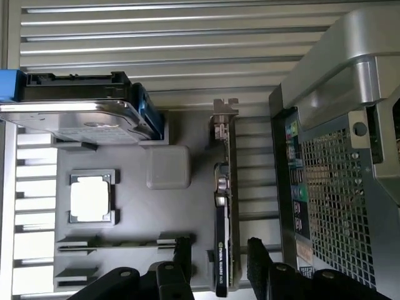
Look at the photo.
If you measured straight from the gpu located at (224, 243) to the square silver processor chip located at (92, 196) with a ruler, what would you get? ~159mm.
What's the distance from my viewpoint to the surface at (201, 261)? ~286mm.
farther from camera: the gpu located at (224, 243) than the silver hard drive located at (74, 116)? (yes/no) Yes.
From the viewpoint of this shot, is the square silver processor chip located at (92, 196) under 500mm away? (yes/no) Yes.
